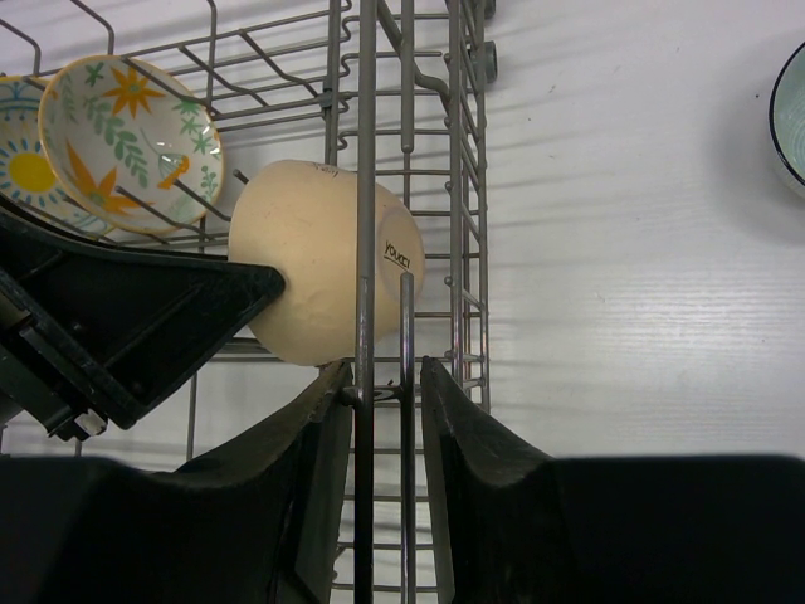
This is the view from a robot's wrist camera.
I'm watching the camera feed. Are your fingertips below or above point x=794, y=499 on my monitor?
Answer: above
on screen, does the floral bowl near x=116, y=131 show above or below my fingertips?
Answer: above
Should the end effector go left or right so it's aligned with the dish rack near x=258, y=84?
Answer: left
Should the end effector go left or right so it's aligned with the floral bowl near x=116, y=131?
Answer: left
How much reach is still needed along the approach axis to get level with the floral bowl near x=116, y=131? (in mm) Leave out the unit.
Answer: 254
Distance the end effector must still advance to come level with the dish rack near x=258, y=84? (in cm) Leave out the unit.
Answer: 33.2
